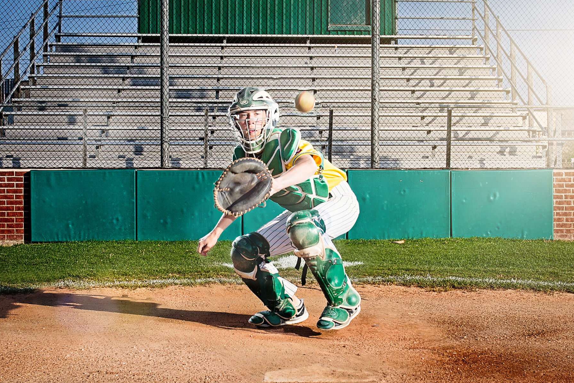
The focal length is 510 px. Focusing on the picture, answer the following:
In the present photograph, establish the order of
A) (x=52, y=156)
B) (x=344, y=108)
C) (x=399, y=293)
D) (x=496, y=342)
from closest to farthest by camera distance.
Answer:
(x=496, y=342), (x=399, y=293), (x=52, y=156), (x=344, y=108)

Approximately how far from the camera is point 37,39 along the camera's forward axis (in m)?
13.9

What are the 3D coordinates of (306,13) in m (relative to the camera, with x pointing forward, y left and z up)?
(15.23, -0.58, 5.23)

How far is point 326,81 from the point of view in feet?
46.3

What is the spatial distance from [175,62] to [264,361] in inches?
485

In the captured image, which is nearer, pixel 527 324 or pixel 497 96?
pixel 527 324

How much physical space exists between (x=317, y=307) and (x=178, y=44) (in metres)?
11.7

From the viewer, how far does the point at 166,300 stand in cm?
451

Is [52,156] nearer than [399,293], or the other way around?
[399,293]

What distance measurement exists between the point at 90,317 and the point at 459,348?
265 cm

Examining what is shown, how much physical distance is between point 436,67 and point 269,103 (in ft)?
40.6

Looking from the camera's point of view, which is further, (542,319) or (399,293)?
(399,293)

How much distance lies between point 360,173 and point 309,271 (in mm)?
2441

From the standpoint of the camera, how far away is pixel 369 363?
2829 millimetres

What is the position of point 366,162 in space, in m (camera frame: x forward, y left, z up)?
(12.00, -1.85, 0.66)

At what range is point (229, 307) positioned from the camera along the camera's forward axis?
4.27 meters

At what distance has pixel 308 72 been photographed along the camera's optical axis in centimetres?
1424

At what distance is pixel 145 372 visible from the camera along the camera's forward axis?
8.79ft

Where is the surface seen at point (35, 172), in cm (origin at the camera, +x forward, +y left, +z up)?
(789, 389, 30)

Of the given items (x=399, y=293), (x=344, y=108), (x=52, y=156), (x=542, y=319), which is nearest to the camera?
(x=542, y=319)

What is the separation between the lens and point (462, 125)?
44.3ft

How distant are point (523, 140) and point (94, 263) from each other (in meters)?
9.09

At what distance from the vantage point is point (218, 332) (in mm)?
3476
